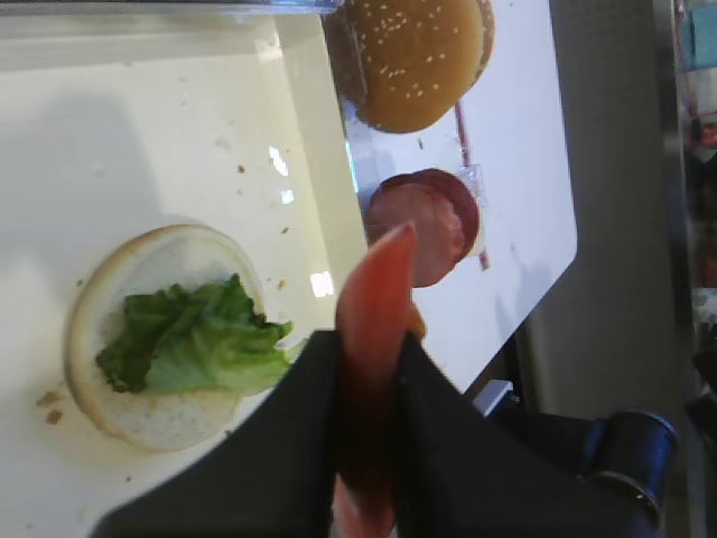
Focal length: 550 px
Operator: I need to know: is point (688, 82) nearer the camera than point (540, 291) is?
Robot: no
Operator: Can you tell how far point (627, 138) is from the camera?
Robot: 1217 mm
Operator: the camera and point (452, 244) less than 130 mm apart?
Robot: no
Operator: Point (673, 237) — depth?
Robot: 1256 mm
Operator: Point (459, 18) closer than point (90, 261)?
Robot: no
Operator: Find the distance between point (688, 82) and point (452, 244).
Robot: 1214 mm
